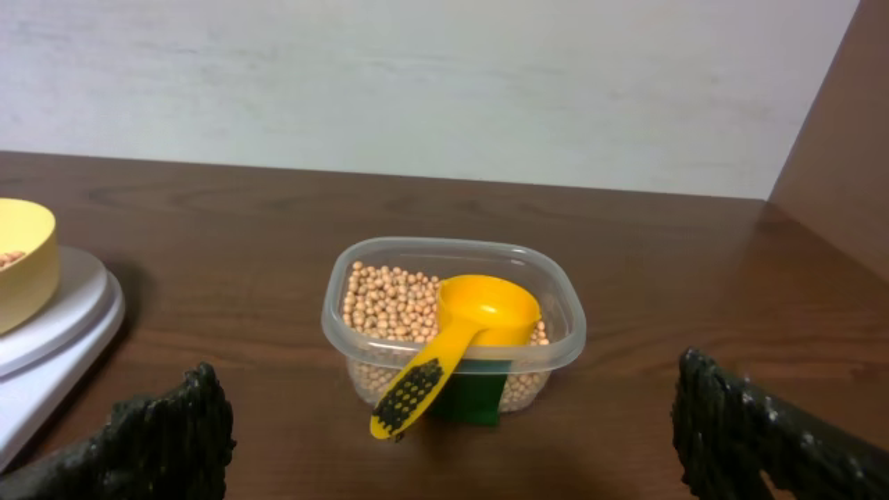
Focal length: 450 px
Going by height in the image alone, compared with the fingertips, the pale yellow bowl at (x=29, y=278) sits higher.
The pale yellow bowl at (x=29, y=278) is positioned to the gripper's left.
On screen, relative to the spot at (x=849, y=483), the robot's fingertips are higher.
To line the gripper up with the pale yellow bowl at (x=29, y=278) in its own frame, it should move 0.240m to the left and 0.053m down.
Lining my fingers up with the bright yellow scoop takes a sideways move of 0.031m to the right.
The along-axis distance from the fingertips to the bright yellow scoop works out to 0.180m.
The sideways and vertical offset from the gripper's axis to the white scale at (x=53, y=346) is 0.234m to the left and 0.094m down.
